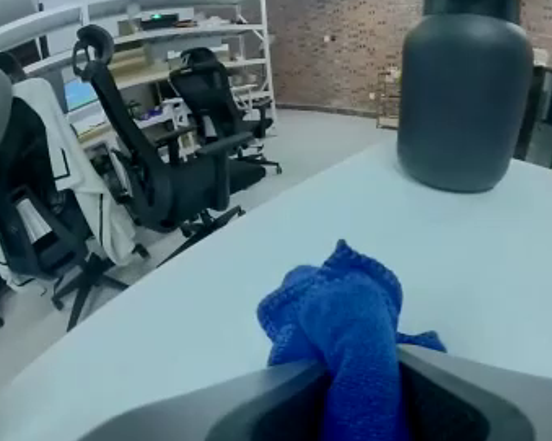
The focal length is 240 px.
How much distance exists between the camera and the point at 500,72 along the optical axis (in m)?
0.14

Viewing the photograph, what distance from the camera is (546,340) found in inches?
2.86

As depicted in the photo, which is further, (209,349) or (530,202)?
(530,202)

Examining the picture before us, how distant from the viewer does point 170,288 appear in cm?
17.6

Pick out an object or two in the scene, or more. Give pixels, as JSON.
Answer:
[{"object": "cloth", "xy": [329, 303]}]

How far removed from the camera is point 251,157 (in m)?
2.24

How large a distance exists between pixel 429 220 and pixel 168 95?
319.9 cm

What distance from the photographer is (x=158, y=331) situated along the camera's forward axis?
0.15 m

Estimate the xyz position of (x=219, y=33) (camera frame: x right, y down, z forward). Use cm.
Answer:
(-81.1, -221.5, 267.3)

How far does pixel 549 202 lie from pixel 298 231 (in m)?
0.28

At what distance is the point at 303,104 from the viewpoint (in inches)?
194.30

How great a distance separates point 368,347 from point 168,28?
3126mm

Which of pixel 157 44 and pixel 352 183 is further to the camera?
pixel 157 44

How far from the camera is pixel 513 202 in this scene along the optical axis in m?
0.18

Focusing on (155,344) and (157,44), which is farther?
(157,44)

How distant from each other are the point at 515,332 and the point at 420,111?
0.20 meters

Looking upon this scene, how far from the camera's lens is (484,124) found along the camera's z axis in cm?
16.2

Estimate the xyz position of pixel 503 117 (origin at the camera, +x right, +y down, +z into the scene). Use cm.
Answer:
(20.2, -10.2, 15.4)
